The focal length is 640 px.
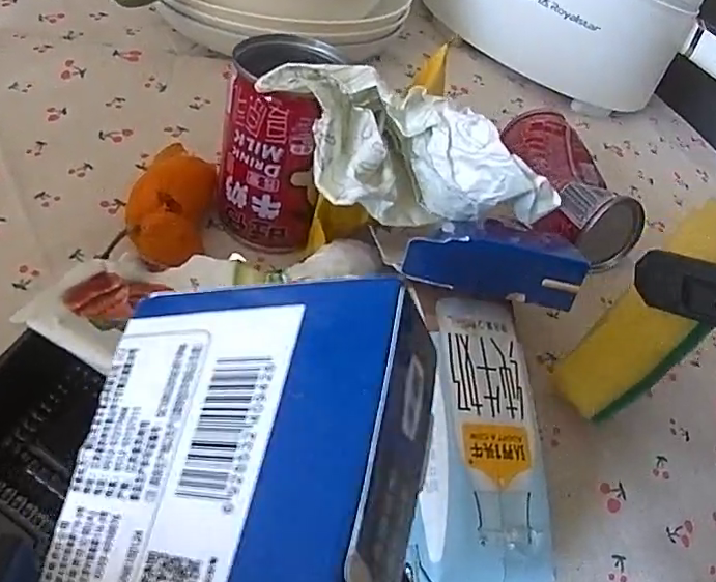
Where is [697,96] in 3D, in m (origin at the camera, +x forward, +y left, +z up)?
(0.618, -0.390, 0.223)

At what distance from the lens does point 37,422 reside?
0.203 meters

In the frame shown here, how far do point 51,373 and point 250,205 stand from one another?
110 mm

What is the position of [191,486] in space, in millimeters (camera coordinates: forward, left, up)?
(92, 25, -30)

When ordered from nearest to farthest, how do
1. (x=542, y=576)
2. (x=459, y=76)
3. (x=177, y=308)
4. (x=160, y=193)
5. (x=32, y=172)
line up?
(x=177, y=308) → (x=542, y=576) → (x=160, y=193) → (x=32, y=172) → (x=459, y=76)

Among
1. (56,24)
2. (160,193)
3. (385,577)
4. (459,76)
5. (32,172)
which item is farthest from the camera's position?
(459,76)

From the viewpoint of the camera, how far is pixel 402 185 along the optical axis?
0.228 m

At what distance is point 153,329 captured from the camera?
0.117 m

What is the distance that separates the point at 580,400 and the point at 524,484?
0.169 feet

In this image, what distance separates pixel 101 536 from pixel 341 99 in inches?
6.42

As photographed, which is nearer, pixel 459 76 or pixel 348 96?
pixel 348 96

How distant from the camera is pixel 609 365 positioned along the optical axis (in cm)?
22.5

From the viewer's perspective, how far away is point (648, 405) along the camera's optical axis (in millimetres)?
285

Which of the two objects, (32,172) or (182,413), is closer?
(182,413)

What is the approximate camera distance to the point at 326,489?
0.281ft

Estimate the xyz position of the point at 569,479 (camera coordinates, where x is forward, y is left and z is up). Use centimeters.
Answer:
(25.2, -9.3, -7.4)

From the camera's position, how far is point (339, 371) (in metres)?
0.097

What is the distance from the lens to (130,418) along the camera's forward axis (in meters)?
0.106

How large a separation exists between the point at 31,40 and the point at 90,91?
7.4 centimetres

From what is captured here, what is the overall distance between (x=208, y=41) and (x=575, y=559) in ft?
1.090

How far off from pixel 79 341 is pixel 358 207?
0.129m

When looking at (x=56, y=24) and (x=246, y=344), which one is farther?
(x=56, y=24)

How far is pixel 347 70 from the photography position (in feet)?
0.697
